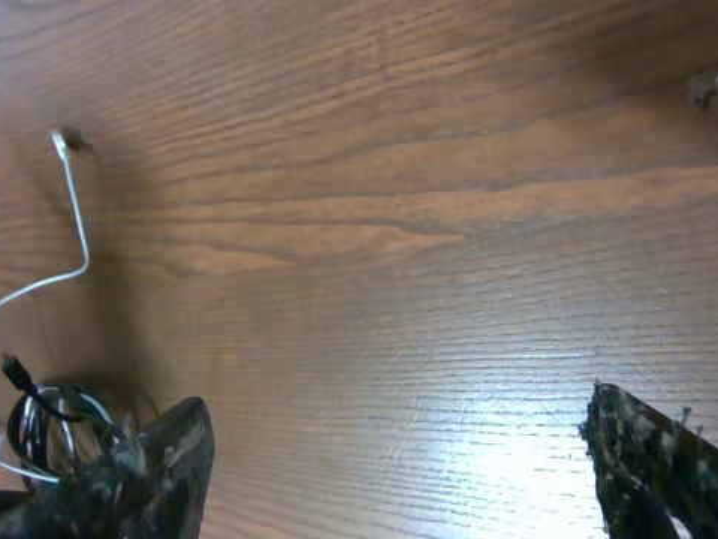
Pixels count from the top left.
For my depth test, please say which of the spot at column 165, row 247 and the spot at column 174, row 440 is the farther object. Reply in plain English.
=> My answer is the spot at column 165, row 247.
Calculate the distance from the spot at column 530, row 116 to the spot at column 347, row 24. Reply in plain English.
=> Around 4.3 in, point to point.
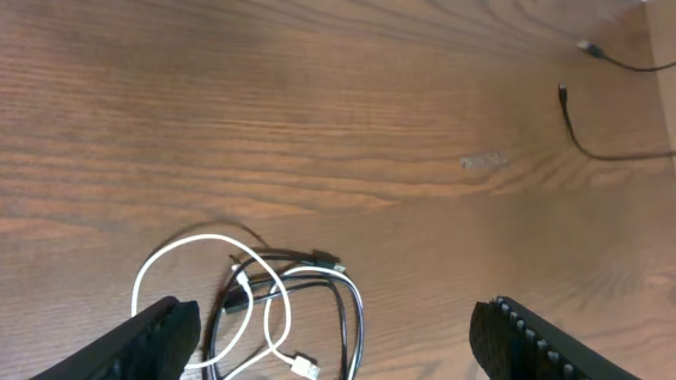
For my depth test, please say which of the spot at column 151, row 28 and the spot at column 623, row 53 is the farther object. Reply in plain English.
=> My answer is the spot at column 623, row 53.
Calculate the distance from the spot at column 151, row 28 to the spot at column 358, row 192. Reply in plain English.
=> Around 9.7 in, point to point.
